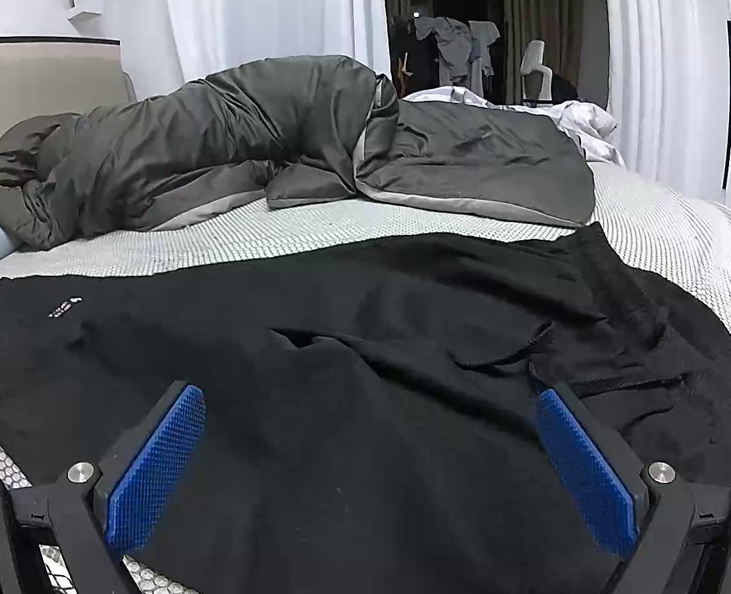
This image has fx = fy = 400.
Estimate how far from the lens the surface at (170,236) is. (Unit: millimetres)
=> About 730 millimetres.
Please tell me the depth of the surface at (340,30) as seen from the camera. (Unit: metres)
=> About 1.938 metres.
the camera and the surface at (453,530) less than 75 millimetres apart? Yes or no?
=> No.
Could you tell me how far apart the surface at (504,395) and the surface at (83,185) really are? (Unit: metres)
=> About 0.887 metres.
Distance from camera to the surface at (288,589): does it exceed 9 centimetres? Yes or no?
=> Yes.
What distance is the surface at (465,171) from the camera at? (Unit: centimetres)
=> About 80.1 centimetres.
